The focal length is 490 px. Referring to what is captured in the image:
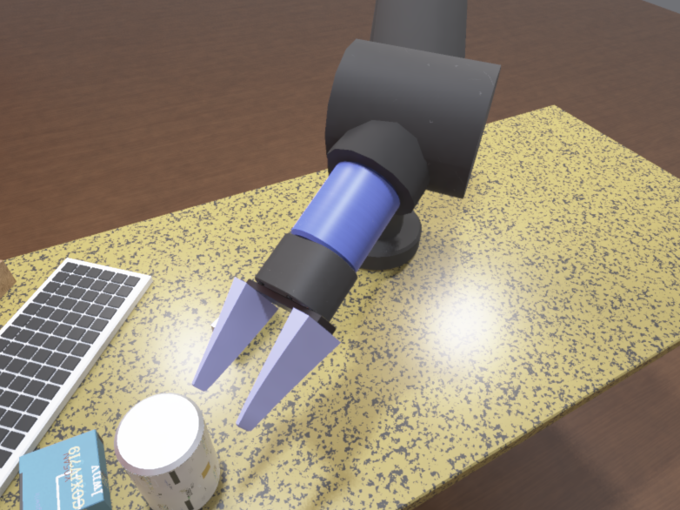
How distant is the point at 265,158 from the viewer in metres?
2.20

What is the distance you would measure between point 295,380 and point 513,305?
42.9 cm

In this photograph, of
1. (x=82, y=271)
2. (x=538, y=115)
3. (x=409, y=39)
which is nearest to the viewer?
(x=409, y=39)

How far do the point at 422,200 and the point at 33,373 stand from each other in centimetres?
60.6

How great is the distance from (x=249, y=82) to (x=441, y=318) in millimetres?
2418

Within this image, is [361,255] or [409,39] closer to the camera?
[361,255]

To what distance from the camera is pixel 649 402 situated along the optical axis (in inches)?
54.83

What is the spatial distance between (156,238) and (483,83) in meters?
0.55

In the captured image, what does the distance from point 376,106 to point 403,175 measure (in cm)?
5.6

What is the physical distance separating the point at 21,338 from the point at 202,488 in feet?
1.02

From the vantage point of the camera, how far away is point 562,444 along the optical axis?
1.29 m

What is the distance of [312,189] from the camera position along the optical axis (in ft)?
2.75

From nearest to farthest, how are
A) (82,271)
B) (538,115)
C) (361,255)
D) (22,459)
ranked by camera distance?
(361,255)
(22,459)
(82,271)
(538,115)

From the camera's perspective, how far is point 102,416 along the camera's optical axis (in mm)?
534

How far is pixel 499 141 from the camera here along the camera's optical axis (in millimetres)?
974

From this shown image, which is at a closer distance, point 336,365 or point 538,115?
point 336,365

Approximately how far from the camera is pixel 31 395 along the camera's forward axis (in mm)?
534

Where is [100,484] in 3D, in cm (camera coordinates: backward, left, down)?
(-45.7, 22.6, 21.6)

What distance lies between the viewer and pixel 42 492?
1.479 ft

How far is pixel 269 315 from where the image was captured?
0.39 m

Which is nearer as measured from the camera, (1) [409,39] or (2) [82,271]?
(1) [409,39]

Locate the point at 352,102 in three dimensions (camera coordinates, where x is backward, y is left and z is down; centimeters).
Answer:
(-36.9, -1.0, -11.6)

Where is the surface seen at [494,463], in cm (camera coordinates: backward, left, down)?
(-125.1, -39.9, 53.8)
